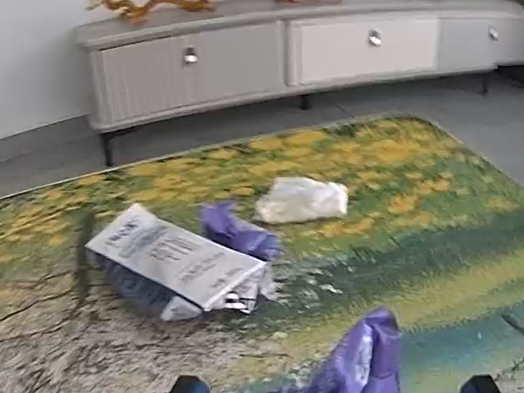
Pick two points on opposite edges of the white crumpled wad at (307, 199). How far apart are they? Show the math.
True span ~ 7.6 cm
Endpoints: (256, 202), (348, 197)
Apparent span = sqrt((348 - 256)**2 + (202 - 197)**2) = 92 px
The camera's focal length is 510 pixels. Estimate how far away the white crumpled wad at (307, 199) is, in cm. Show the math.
Depth = focal length * true span / apparent span = 510 * 7.6 / 92 = 42.1 cm
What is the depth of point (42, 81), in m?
1.467
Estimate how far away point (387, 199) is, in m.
0.435
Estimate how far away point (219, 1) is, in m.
1.533
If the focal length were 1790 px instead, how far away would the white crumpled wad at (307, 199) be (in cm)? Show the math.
Depth = focal length * true span / apparent span = 1790 * 7.6 / 92 = 147.9 cm
